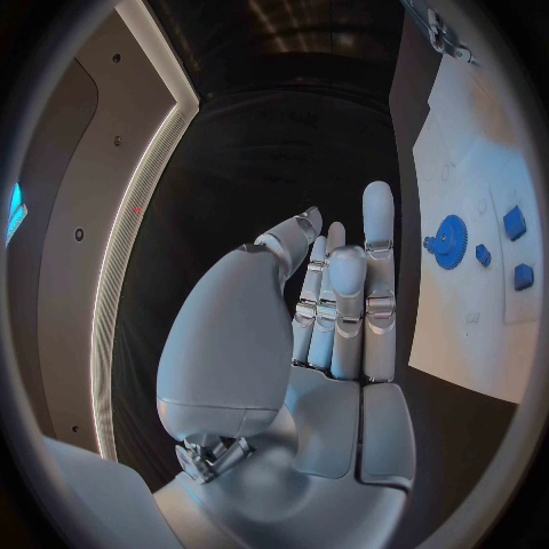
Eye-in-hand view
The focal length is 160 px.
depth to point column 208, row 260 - 0.73 m
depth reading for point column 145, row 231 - 1.03 m
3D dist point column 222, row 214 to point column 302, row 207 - 0.41 m
